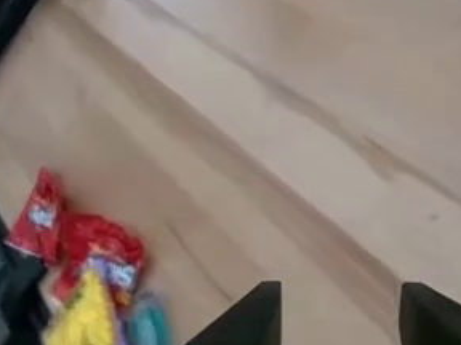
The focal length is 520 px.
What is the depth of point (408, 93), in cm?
27.5
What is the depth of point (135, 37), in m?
0.428
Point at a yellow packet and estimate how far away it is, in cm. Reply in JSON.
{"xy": [84, 333], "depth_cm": 31.9}
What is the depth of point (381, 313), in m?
0.247
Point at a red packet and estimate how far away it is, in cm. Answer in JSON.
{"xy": [32, 237], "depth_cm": 39.7}
